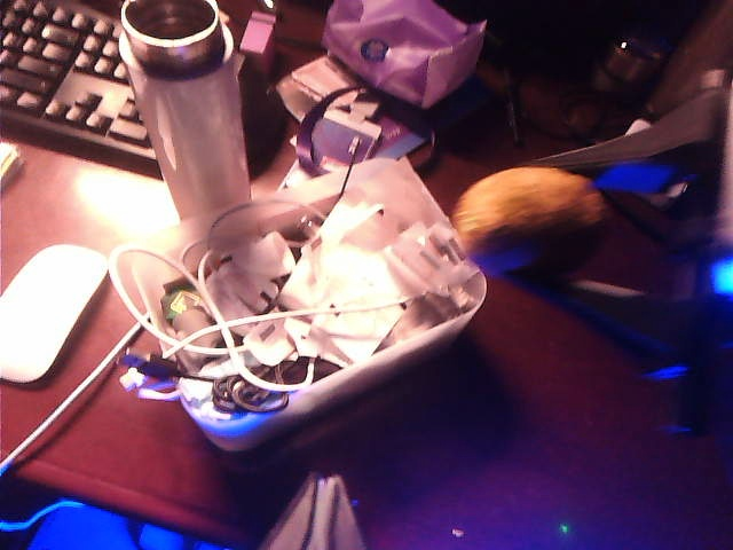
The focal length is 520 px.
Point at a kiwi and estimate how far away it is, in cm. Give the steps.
Position in the image: (526, 217)
Endpoints: (451, 217), (603, 225)
Apparent size = √((603 - 451)² + (225 - 217)²) = 152 px
True size ≈ 7.0 cm
Distance = focal length · true size / apparent size = 520 · 7.0 / 152 = 23.9 cm
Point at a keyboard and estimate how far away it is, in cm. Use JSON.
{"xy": [58, 64], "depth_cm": 49.1}
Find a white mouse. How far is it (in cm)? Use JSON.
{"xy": [47, 308], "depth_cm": 39.6}
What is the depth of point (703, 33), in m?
0.515
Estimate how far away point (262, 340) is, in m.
0.358
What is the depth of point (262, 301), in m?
0.383
